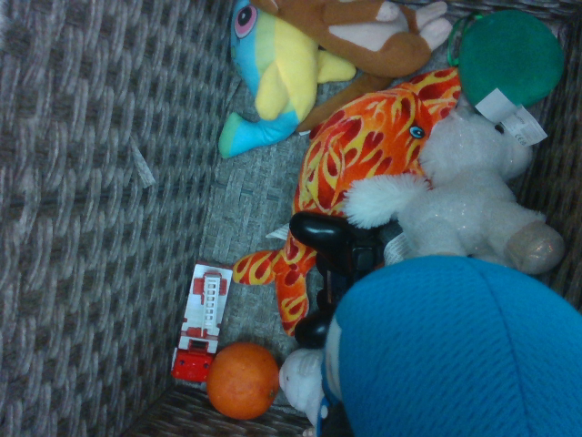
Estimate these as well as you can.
Q: Of the point at (95,94) and the point at (557,266), which one is farther from the camera?
A: The point at (557,266).
Q: How far from the point at (568,135) is the point at (88,134)? Round it.
A: Approx. 15in.
Q: Which sits in front relative to the camera, the point at (343,170) or the point at (119,198)?
A: The point at (119,198).
Q: What's the z-distance of the point at (88,134) from the camera? Round it.
A: Approx. 15in.
